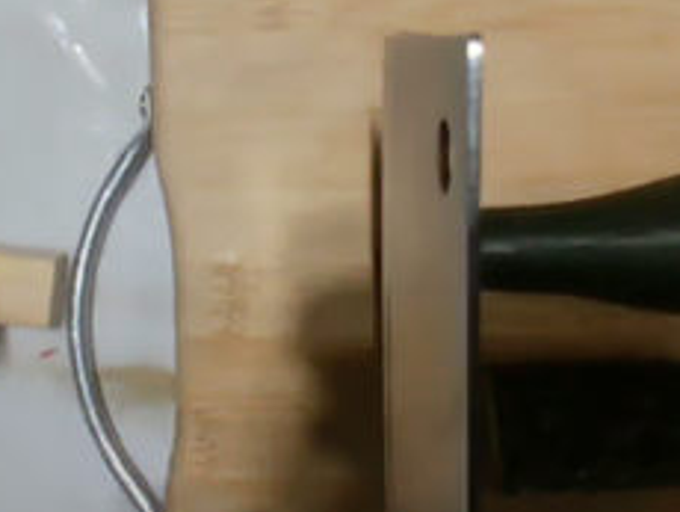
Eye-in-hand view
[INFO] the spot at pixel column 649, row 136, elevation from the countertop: 1.9 cm
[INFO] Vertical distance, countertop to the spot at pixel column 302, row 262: 1.8 cm
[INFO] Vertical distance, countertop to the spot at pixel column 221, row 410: 1.7 cm
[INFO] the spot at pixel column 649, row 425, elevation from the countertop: 4.7 cm
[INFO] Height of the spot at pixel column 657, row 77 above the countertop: 1.9 cm
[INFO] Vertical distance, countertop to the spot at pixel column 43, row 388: 0.0 cm
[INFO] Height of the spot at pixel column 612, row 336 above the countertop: 2.0 cm
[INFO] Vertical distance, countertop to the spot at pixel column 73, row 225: 0.0 cm
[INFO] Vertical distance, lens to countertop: 37.4 cm
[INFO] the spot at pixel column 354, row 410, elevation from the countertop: 1.8 cm
